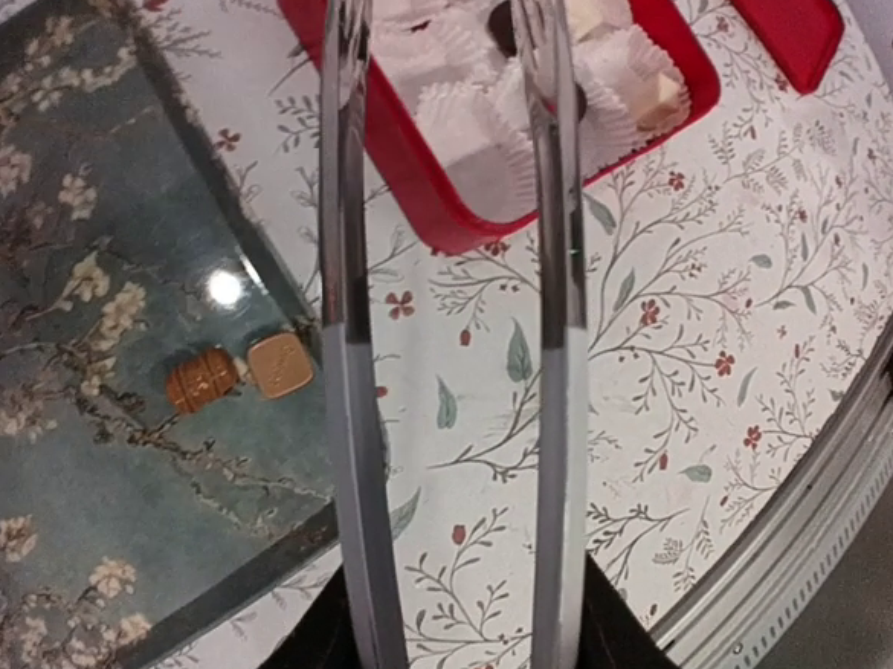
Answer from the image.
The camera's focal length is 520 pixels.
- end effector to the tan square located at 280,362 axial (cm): 11.6
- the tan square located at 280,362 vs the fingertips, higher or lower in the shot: higher
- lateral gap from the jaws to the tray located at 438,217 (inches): left by 0.5
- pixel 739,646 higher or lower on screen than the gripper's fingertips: lower
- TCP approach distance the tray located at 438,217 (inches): 5.6
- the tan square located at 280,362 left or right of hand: left
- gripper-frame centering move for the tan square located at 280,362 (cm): left by 8.0 and down by 2.5
